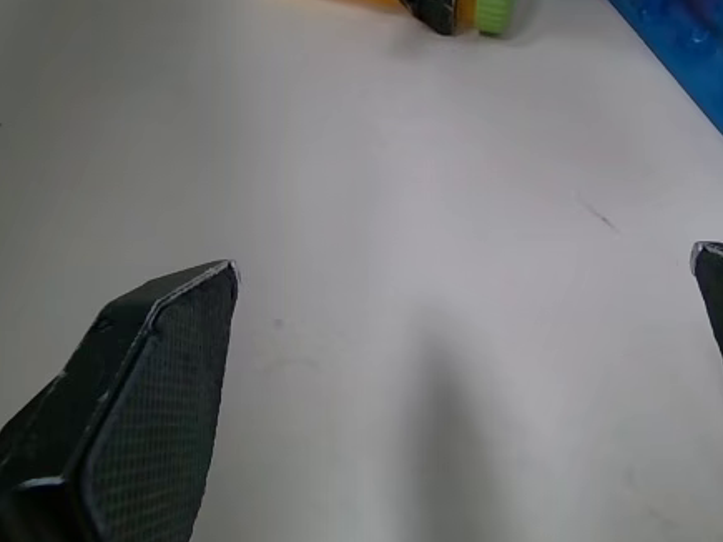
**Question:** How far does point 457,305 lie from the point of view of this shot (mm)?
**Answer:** around 192 mm

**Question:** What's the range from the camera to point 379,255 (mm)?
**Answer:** around 201 mm

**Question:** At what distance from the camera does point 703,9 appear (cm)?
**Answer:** around 24.9 cm

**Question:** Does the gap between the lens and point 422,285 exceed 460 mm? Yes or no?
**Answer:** no

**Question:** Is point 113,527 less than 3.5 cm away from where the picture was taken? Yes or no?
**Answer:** no

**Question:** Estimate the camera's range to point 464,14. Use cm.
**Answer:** around 25.9 cm

